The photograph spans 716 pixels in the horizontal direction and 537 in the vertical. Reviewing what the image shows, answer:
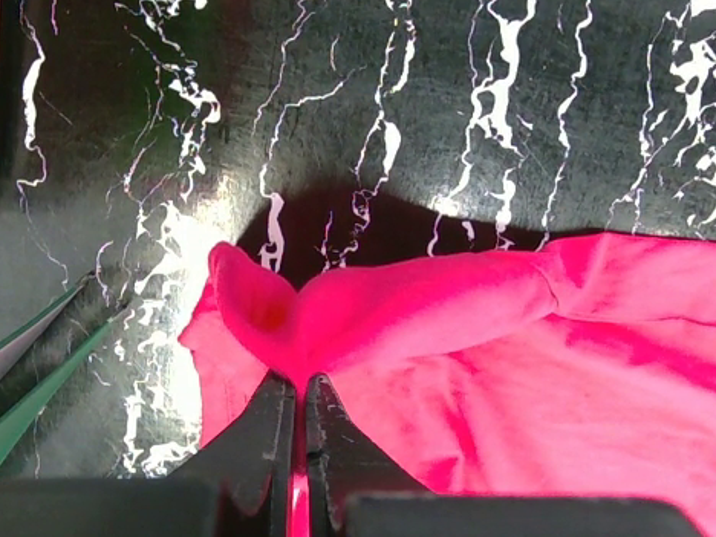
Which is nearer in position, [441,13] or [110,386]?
[441,13]

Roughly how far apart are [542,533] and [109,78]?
338mm

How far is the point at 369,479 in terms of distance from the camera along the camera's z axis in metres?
0.079

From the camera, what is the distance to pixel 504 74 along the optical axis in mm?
324

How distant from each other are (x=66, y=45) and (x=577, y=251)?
0.971 feet

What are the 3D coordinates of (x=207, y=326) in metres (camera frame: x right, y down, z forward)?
(-0.089, 0.034, 0.343)

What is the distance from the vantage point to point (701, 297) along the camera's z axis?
0.342 metres

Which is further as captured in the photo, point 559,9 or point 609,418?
point 609,418

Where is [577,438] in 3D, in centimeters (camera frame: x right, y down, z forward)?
(12.6, 9.8, 34.8)

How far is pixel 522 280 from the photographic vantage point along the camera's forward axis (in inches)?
11.76

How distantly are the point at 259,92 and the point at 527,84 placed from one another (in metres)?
0.141

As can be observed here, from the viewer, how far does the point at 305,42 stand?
316 mm

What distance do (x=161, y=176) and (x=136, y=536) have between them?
321mm

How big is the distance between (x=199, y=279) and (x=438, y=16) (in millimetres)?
191

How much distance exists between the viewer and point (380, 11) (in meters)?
0.314

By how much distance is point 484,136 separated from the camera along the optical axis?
0.331 meters

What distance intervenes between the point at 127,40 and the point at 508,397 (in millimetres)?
284

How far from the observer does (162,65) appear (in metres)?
0.315

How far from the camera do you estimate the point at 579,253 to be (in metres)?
0.336

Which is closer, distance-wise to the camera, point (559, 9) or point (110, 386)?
point (559, 9)

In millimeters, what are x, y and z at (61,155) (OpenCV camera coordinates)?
(-165, -63, 324)
